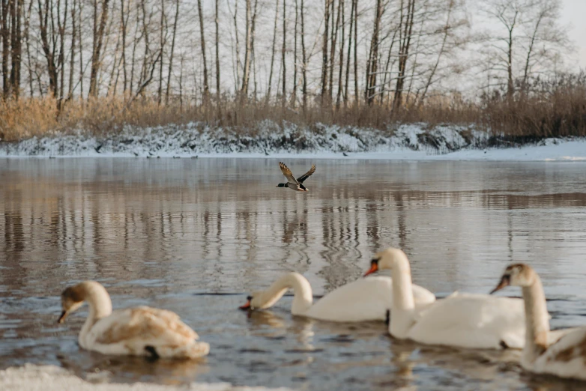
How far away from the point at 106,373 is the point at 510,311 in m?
2.29

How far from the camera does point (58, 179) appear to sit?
131 ft

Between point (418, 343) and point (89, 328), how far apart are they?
6.03ft

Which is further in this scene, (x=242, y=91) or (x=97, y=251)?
(x=242, y=91)

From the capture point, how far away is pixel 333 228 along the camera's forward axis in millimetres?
20969

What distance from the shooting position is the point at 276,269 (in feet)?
49.2

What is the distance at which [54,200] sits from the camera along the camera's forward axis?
2903cm

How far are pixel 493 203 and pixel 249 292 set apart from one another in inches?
544

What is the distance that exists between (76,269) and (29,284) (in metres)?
1.42

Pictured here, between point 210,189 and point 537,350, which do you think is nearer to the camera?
point 537,350

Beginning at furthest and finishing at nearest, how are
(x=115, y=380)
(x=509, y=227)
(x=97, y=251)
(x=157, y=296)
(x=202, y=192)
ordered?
1. (x=202, y=192)
2. (x=509, y=227)
3. (x=97, y=251)
4. (x=157, y=296)
5. (x=115, y=380)

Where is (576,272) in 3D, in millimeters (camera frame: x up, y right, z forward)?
(-601, 2219, 14180)

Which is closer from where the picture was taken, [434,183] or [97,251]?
[97,251]

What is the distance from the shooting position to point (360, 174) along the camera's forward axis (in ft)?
138

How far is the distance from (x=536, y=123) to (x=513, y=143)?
1557 millimetres

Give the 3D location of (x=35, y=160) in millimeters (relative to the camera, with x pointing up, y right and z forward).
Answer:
(1197, -8845, 62281)

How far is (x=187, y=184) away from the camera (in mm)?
35687

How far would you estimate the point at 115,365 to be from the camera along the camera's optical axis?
9437mm

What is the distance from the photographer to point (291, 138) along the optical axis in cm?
6575

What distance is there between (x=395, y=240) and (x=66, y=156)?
51955 millimetres

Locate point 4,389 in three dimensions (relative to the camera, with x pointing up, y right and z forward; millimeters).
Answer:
(-889, -1323, 8320)

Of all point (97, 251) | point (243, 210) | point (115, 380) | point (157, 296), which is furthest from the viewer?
point (243, 210)

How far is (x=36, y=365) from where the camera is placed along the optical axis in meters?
9.19
